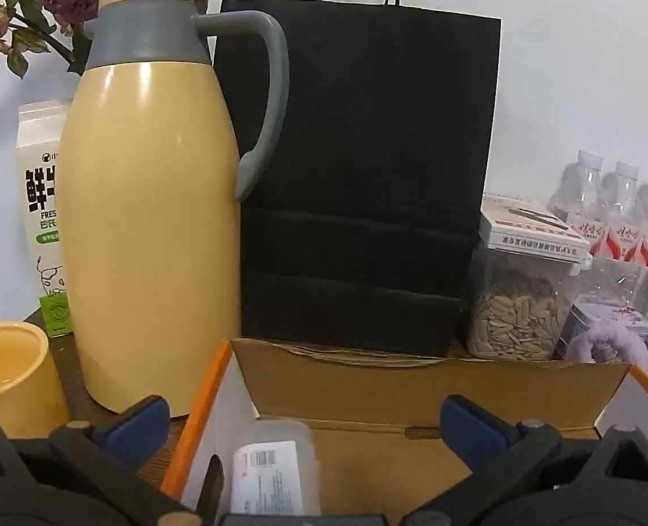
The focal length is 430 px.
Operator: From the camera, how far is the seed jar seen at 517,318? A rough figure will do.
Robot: 39 cm
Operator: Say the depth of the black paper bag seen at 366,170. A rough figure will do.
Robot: 38 cm
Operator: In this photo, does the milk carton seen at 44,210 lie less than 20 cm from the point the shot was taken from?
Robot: no
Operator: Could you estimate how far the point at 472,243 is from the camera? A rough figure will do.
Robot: 38 cm
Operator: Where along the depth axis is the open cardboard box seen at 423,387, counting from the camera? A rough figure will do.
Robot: 29 cm
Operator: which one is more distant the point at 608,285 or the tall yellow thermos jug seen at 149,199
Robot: the point at 608,285
